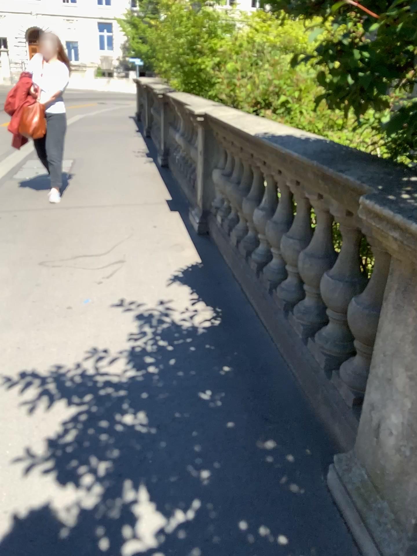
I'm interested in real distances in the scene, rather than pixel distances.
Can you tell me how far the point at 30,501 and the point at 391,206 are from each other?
4.92ft

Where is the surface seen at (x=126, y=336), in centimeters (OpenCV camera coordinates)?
(-47, 34, 254)

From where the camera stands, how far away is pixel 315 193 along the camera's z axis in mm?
1942

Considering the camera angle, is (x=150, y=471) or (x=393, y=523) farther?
(x=150, y=471)

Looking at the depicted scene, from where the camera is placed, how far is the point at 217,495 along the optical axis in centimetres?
160

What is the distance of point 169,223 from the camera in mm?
4348

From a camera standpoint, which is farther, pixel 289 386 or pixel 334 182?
pixel 289 386

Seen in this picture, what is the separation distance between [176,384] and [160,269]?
136 cm

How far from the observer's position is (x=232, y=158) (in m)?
3.33

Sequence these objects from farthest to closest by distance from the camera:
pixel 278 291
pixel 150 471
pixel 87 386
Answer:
pixel 278 291 > pixel 87 386 > pixel 150 471

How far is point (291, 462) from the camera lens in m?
1.74

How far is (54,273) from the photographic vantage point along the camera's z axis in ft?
10.8

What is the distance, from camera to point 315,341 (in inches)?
81.7

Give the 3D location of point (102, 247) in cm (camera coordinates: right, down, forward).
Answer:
(-88, -24, 374)

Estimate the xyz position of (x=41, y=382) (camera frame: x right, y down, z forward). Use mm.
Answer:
(-799, 503, 2160)

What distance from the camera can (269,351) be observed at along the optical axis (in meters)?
2.43

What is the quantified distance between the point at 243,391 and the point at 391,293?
3.40 feet

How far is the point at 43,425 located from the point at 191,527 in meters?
0.78

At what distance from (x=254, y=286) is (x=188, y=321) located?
0.47 metres

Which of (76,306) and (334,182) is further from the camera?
(76,306)

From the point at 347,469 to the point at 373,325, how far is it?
50 centimetres

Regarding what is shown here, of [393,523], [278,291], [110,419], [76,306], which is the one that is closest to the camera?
[393,523]

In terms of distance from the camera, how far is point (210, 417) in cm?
197
